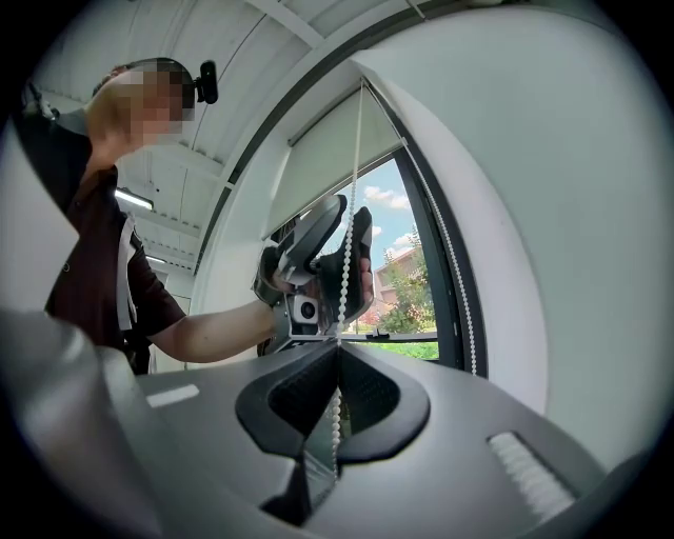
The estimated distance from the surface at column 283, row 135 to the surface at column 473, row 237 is 1399 mm.
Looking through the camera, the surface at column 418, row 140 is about 348 mm away.
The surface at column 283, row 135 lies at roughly 970 mm from the camera.
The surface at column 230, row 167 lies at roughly 1245 mm from the camera.
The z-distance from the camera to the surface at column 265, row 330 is 219 mm.
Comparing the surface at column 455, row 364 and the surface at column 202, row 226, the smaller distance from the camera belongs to the surface at column 455, row 364.
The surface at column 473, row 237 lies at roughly 239 mm from the camera.
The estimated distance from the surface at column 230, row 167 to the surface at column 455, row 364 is 2067 mm.
